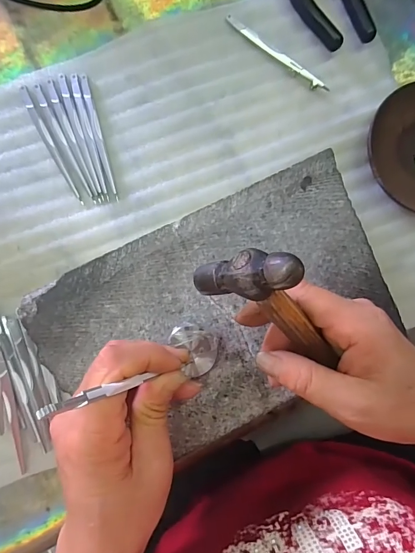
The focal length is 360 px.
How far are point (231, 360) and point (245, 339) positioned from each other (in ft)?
0.059

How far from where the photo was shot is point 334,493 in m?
0.245

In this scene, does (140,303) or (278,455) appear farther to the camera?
(278,455)

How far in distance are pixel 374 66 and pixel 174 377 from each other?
0.327 meters

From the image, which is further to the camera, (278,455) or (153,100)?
(278,455)

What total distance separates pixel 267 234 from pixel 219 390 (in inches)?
4.56

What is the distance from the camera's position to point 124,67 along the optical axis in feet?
1.014

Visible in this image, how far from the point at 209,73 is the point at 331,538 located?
1.156ft

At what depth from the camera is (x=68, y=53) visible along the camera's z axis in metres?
0.309

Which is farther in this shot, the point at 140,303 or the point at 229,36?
the point at 229,36

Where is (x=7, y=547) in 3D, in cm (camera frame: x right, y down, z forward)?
(-16.5, 22.3, 29.8)

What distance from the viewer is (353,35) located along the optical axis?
324 millimetres

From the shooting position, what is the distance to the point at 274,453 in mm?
379

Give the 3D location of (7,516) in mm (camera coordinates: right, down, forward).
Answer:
(-165, 198, 298)

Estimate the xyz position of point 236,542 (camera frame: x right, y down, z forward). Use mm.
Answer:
(19, 168, 229)

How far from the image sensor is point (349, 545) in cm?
20.3

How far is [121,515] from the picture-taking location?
0.576 feet

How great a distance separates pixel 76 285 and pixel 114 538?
149mm

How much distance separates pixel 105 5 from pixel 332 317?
1.060ft

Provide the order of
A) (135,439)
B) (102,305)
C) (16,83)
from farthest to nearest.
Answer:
1. (16,83)
2. (102,305)
3. (135,439)

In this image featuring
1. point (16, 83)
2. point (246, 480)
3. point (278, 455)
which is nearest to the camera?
point (16, 83)

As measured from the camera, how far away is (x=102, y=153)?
0.305 metres

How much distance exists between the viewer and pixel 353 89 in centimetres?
32.7
